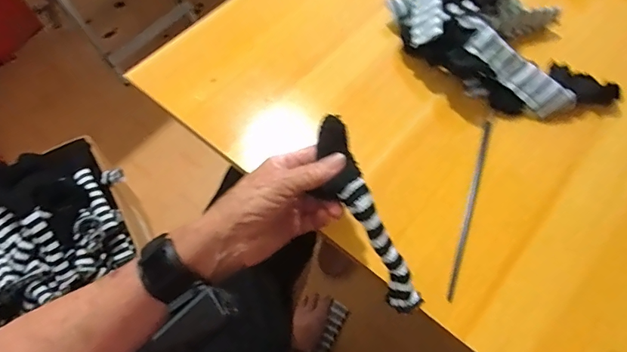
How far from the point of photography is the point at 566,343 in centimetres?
36.1

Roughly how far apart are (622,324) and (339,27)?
0.429 m

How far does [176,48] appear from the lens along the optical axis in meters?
0.527

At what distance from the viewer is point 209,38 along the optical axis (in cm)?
53.2

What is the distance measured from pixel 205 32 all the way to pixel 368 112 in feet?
0.745

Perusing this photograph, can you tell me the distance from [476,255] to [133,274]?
29.7 centimetres

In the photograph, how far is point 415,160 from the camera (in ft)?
1.483

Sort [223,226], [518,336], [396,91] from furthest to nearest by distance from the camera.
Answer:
[396,91], [518,336], [223,226]

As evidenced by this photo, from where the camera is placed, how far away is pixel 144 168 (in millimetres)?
1053

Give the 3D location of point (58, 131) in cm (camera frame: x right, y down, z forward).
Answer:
(-66.1, -11.5, 112.4)

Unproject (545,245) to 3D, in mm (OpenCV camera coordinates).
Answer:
(215, 64, 403)

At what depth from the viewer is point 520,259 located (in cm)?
39.7

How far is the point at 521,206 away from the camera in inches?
16.63

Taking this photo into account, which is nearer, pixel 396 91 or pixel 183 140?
pixel 396 91

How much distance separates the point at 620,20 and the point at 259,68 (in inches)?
18.54

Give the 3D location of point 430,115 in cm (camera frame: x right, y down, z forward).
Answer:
(13.0, -6.7, 48.2)

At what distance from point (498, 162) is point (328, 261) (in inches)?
20.18

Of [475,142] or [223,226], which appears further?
[475,142]

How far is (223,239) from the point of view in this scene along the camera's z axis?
13.17 inches

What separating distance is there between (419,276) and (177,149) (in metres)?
0.813

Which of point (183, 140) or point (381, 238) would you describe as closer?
point (381, 238)

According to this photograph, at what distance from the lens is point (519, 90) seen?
474 millimetres

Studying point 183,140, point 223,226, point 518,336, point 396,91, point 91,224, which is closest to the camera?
point 223,226
